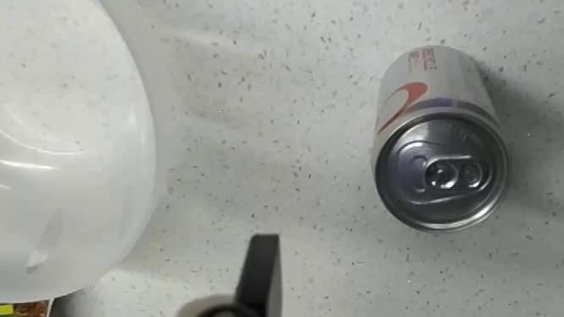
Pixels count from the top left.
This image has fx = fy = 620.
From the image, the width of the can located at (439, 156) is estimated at 5 cm.
